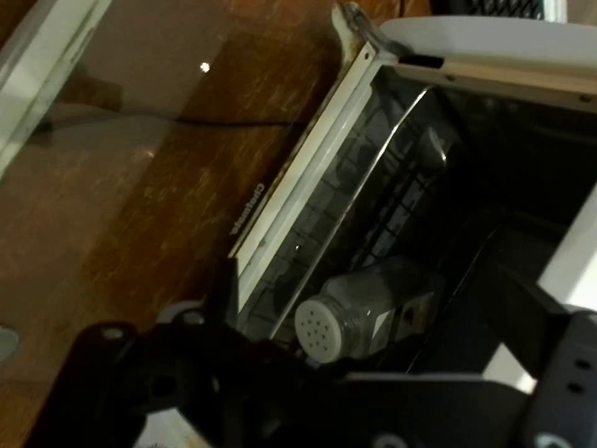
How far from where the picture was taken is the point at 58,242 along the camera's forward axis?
250 millimetres

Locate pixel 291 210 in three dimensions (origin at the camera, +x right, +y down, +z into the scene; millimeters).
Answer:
(-5, -9, 310)

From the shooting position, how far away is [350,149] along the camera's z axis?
343 mm

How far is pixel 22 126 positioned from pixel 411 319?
253 mm

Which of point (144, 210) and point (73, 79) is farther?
point (144, 210)

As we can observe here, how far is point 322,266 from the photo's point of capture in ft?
1.219

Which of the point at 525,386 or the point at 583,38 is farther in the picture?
the point at 583,38

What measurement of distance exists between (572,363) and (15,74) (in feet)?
0.683

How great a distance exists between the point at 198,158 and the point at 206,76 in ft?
0.165

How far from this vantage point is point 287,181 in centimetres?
30.6

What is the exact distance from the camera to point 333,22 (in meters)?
0.283

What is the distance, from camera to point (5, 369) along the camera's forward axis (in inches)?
10.17

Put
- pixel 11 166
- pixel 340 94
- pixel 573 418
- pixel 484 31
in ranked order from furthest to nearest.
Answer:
1. pixel 340 94
2. pixel 484 31
3. pixel 11 166
4. pixel 573 418

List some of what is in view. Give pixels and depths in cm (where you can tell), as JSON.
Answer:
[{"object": "clear jar", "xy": [372, 308]}, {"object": "dark wire rack", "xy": [380, 233]}, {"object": "pale bar handle", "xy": [4, 134], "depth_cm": 18.3}, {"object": "pale perforated cap", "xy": [318, 329], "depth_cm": 28.1}]

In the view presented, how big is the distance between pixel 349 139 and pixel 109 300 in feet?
0.656

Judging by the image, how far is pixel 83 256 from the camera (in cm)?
26.1

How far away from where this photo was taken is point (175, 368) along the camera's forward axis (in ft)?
0.363

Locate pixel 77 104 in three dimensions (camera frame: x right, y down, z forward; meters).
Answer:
(-0.114, -0.062, 0.230)
